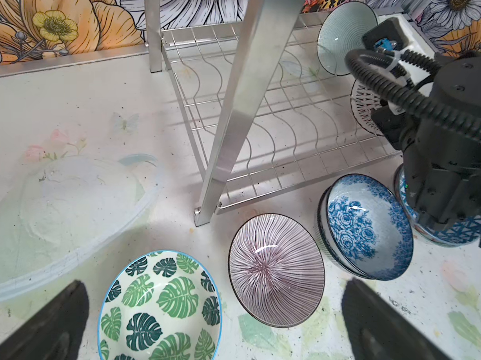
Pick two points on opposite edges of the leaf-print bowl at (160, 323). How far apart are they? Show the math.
Real span ≈ 12.6 cm
Edges: (98, 320), (225, 320)
Apparent span = 225 − 98 = 127 px
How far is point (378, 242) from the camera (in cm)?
35.0
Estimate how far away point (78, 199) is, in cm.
35.6
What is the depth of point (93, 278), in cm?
31.9
